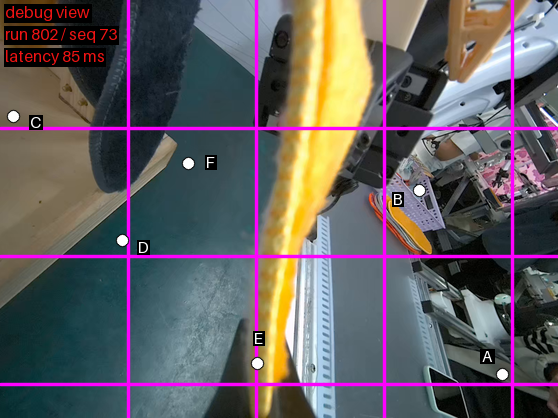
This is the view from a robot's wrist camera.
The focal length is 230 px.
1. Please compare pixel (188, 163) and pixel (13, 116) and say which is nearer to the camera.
pixel (13, 116)
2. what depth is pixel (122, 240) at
10.0 in
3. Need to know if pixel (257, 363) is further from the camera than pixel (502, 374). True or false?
false
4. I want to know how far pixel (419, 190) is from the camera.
38.0 in
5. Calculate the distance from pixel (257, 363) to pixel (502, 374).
42.5 in
